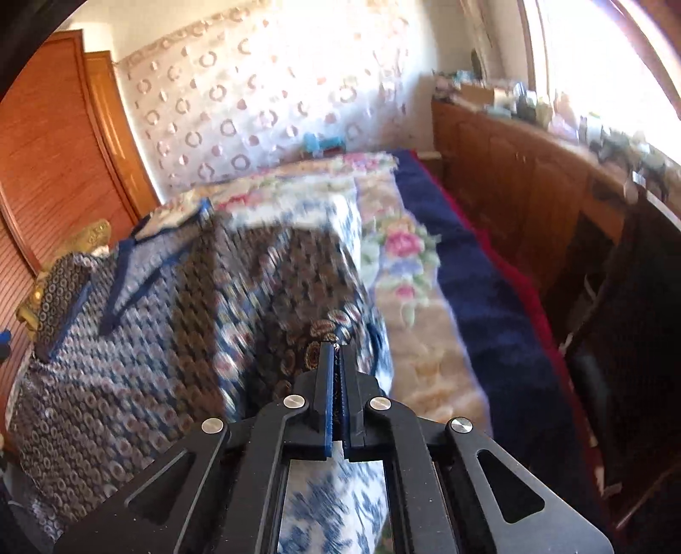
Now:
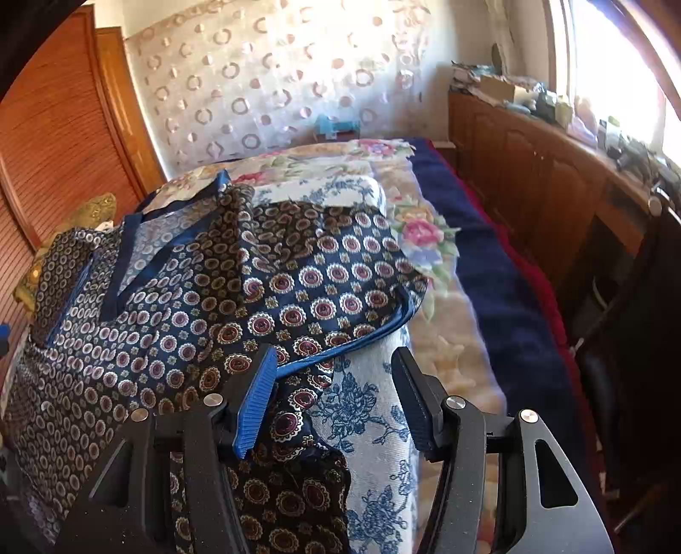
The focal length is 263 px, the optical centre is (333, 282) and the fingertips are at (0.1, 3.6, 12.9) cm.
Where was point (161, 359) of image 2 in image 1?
[149, 365]
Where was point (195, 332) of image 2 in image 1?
[177, 342]
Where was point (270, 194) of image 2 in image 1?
[246, 218]
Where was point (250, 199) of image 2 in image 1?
[226, 224]
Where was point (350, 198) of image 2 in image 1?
[316, 219]
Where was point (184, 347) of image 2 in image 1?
[168, 355]
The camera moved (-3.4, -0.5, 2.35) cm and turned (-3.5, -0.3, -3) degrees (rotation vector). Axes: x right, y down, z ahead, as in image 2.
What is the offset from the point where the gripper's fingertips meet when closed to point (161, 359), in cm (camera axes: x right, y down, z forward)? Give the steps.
Same point in image 1: (149, 365)
Lens distortion: too large to triangulate
Estimated depth ≈ 15.9 cm
Right of the camera ≈ -12.8 cm
Down from the camera ≈ 5.7 cm
From the fingertips = (right, down, depth) - fingertips = (-12.8, 5.7, 15.9) - (0.1, 3.6, 12.9) = (-12.9, 2.1, 3.0) cm
Between the fingers? no
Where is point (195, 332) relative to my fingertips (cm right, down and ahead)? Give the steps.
Same point in image 1: (177, 342)
Lens distortion: too large to triangulate
Estimated depth ≈ 17.2 cm
Right of the camera ≈ -10.2 cm
Down from the camera ≈ 3.7 cm
From the fingertips = (right, down, depth) - fingertips = (-10.2, 3.7, 17.2) - (0.1, 3.6, 12.9) = (-10.3, 0.1, 4.3) cm
Between the fingers? no
